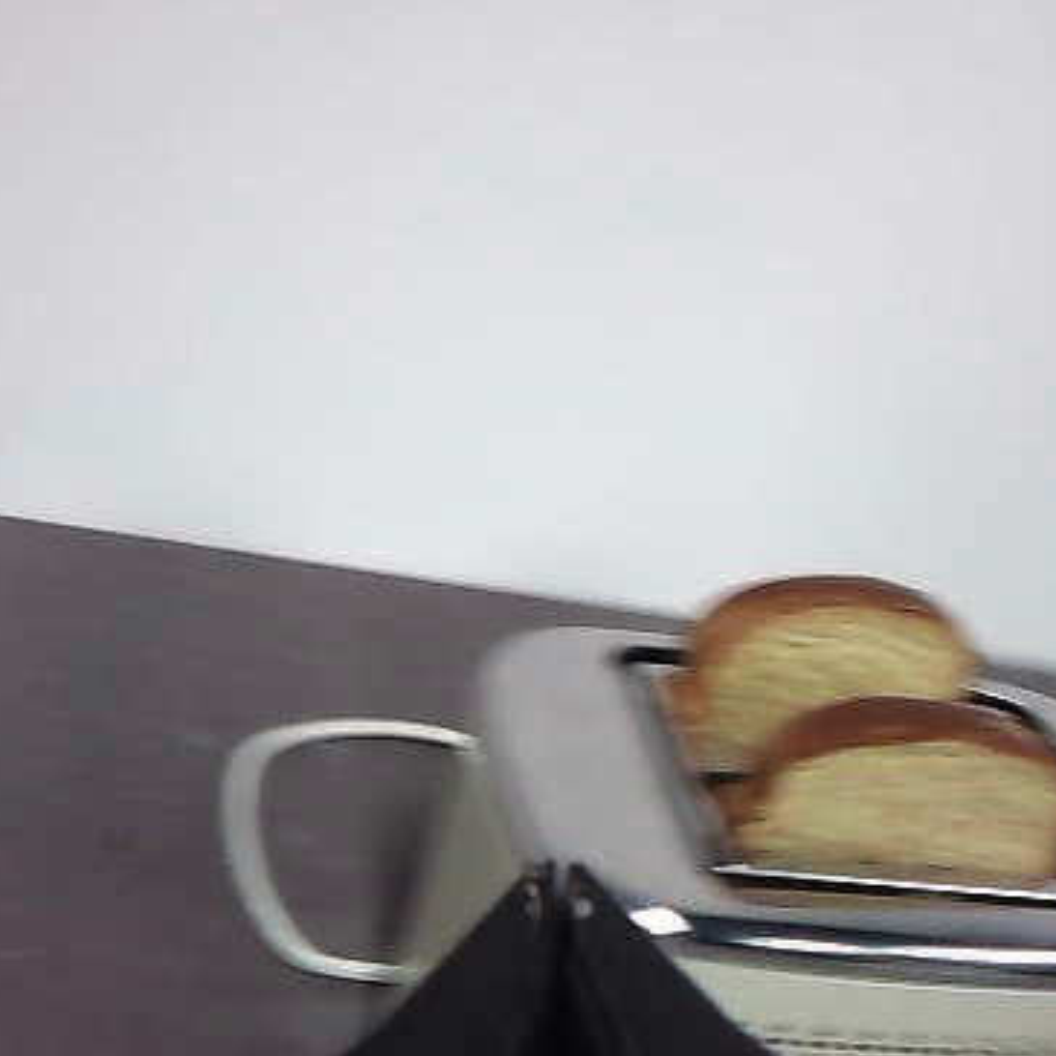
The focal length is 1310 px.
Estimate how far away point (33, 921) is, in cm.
51.7
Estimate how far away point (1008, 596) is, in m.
0.923
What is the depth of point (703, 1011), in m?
0.099
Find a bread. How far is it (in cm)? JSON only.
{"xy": [787, 648], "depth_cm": 42.0}
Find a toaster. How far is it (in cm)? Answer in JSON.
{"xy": [982, 1019], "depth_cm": 36.7}
